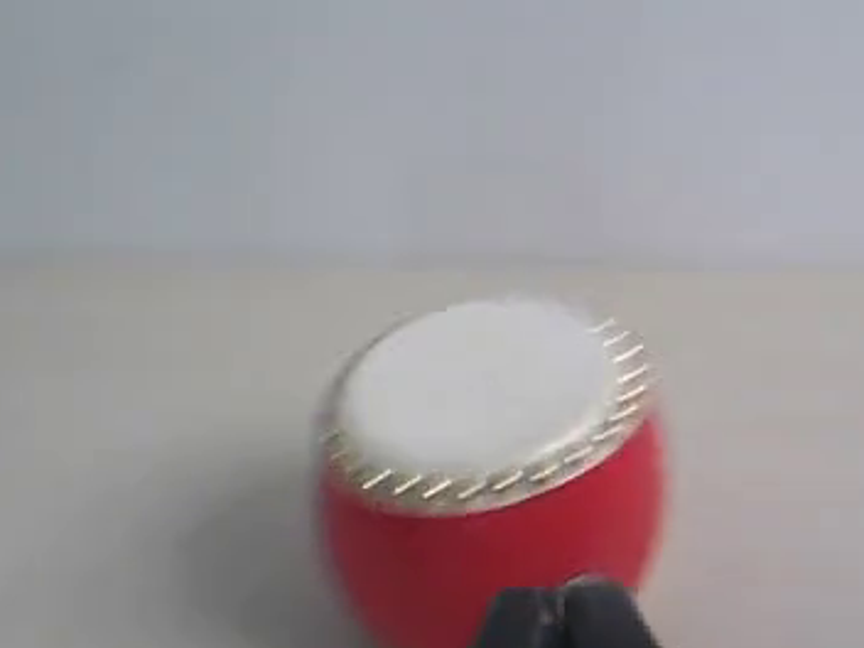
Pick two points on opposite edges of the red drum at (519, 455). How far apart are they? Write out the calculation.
Real size ≈ 13.4 cm
Edge pixels: (322, 547), (652, 394)
Apparent size = √((652 - 322)² + (547 - 394)²) = 364 px
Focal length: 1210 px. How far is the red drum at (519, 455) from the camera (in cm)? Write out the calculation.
Depth = focal length × real size / apparent size = 1210 × 13.4 / 364 = 44.5 cm
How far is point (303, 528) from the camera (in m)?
0.556
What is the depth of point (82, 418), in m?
0.648
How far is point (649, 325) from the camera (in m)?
0.651
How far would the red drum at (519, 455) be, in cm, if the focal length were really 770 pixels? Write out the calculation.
Depth = focal length × real size / apparent size = 770 × 13.4 / 364 = 28.3 cm
